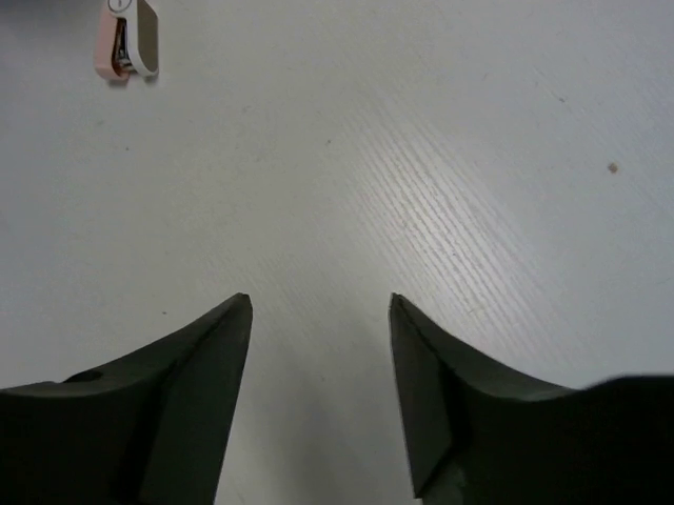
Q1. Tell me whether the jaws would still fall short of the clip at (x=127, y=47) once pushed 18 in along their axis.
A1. No.

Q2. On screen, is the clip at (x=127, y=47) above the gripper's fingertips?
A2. Yes.

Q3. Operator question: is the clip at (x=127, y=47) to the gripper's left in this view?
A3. Yes.

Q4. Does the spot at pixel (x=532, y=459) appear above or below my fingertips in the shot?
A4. Below.

